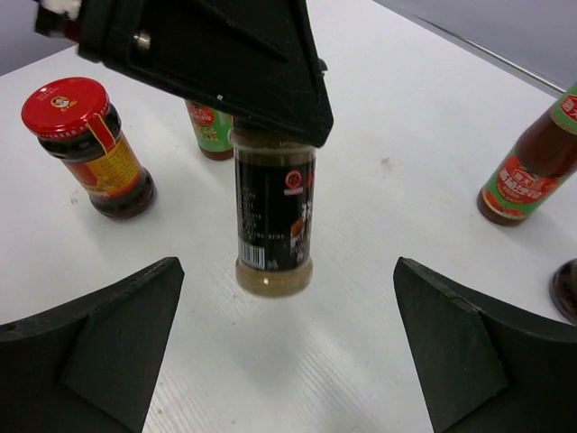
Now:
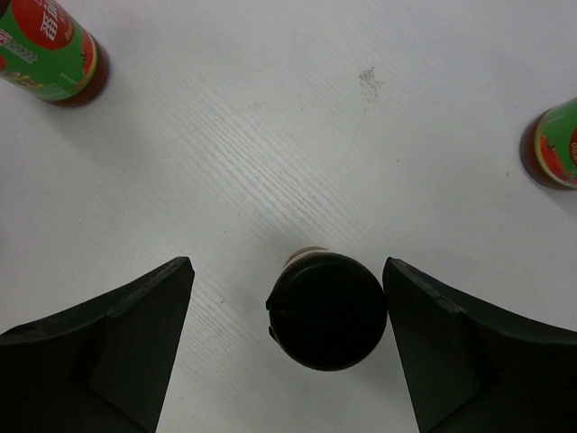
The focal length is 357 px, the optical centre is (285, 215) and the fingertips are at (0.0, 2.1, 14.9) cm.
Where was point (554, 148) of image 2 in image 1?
[490, 191]
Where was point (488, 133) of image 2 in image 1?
[457, 194]
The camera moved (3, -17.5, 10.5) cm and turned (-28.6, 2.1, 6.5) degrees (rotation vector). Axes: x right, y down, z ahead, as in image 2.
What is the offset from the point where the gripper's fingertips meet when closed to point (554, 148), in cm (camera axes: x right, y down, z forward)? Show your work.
Same point in image 1: (490, 191)
Lens distortion: small
With the camera's turn undone = (490, 191) rotated by (28.6, -2.1, -6.5) degrees = (495, -38)
Disparity in y = -38 - 148 = -186 px
Pixels from centre = -38 - 215 = -253 px
Depth = (focal length * move down - pixels from centre * move ahead) / disparity = (357 * (-17.5) - (-253) * 10.5) / (-186) = (-6247.5 - (-2656.5)) / (-186) = -3591 / (-186) = 19.3 cm
Right of the camera ~ 14.8 cm
Down from the camera ~ -3.7 cm
From the fingertips = (right, down, depth) - fingertips = (14.8, -3.7, 19.3) - (0.0, 2.1, 14.9) = (14.8, -5.8, 4.4) cm
Between the fingers? no
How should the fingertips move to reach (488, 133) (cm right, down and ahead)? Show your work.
Same point in image 1: (457, 194)
Lens distortion: small
With the camera's turn undone = (457, 194) rotated by (28.6, -2.1, -6.5) degrees = (457, -29)
Disparity in y = -29 - 133 = -162 px
Pixels from centre = -29 - 215 = -244 px
Depth = (focal length * move down - pixels from centre * move ahead) / disparity = (357 * (-17.5) - (-244) * 10.5) / (-162) = (-6247.5 - (-2562)) / (-162) = -3685.5 / (-162) = 22.8 cm
Right of the camera = (x - centre x) * depth / focal length = (488 - 285) * 22.8 / 357 = 13.0 cm
Down from the camera = (y - centre y) * depth / focal length = (133 - 215) * 22.8 / 357 = -5.2 cm
From the fingertips = (right, down, depth) - fingertips = (13.0, -5.2, 22.8) - (0.0, 2.1, 14.9) = (13.0, -7.3, 7.9) cm
Between the fingers? no
